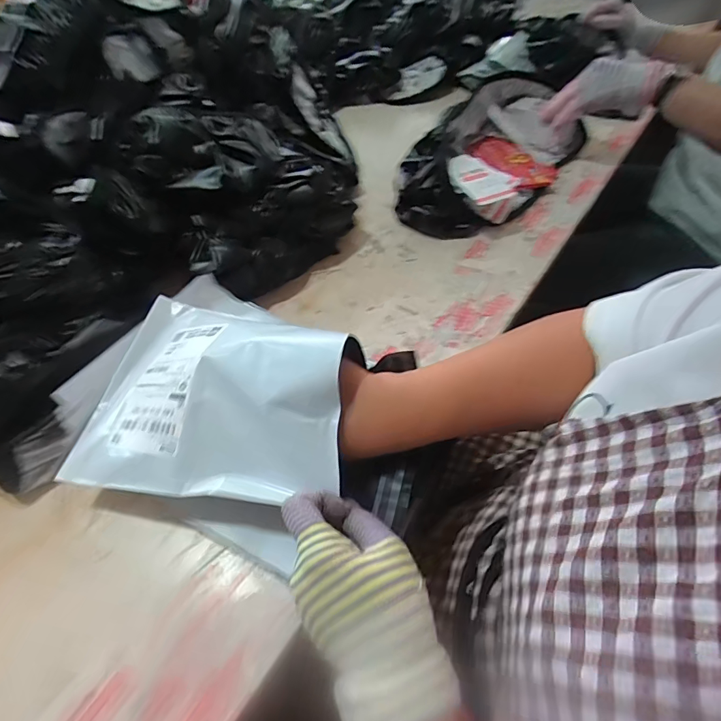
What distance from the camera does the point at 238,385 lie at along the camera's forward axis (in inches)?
13.98

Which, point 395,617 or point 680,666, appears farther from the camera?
point 395,617

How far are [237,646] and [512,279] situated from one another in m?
0.498

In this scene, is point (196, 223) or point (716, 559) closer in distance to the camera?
point (716, 559)

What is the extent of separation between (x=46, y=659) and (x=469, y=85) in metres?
1.057

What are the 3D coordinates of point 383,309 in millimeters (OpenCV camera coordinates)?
(28, -64, 550)

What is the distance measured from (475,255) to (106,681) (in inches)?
23.16

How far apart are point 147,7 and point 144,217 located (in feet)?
1.163

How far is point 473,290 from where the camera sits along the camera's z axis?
0.564 meters

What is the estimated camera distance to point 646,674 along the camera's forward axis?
0.624 feet

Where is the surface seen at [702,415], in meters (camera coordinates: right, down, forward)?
(0.180, 0.029, 0.231)

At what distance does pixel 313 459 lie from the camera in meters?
0.327

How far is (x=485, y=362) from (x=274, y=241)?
1.036 feet

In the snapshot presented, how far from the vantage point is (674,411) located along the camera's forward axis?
244mm

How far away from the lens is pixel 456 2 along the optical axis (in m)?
0.935

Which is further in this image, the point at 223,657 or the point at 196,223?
the point at 196,223

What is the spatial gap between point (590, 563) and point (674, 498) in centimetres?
5.5

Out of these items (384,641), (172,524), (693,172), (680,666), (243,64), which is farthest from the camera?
(693,172)

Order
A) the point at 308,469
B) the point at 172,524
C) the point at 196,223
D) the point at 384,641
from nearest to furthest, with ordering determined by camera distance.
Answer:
the point at 384,641 < the point at 308,469 < the point at 172,524 < the point at 196,223

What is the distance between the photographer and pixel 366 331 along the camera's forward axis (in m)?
0.527

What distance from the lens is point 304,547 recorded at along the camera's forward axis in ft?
0.917

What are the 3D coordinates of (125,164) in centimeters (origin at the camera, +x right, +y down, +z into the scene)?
(-28.4, -23.7, 52.9)

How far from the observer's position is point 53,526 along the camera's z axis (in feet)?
1.273
